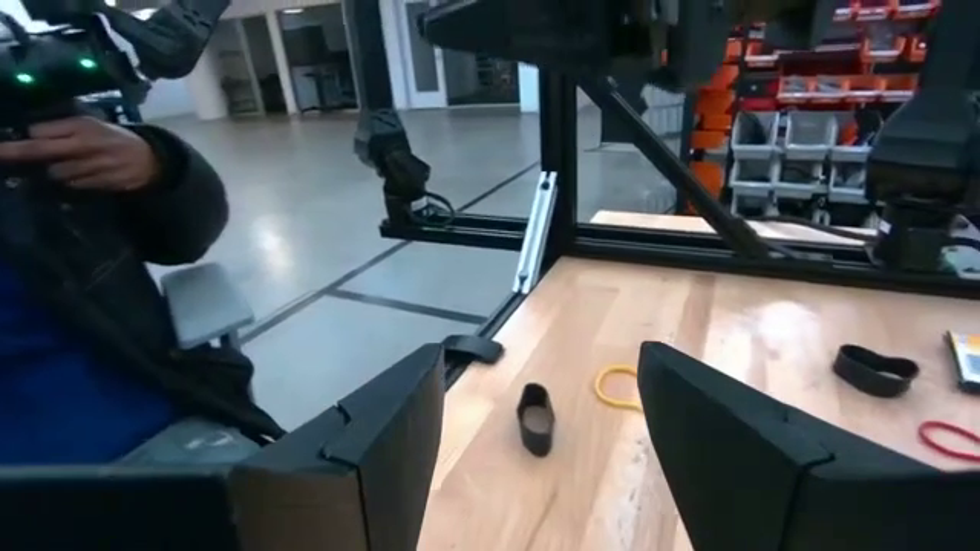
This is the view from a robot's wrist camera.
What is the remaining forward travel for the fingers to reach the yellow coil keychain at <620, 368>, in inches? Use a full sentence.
The forward offset of the yellow coil keychain at <620, 368> from the gripper's fingertips along the approach axis is 10.4 in.
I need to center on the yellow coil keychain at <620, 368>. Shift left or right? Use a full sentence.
To grasp the yellow coil keychain at <620, 368>, the jaws have to slide right.
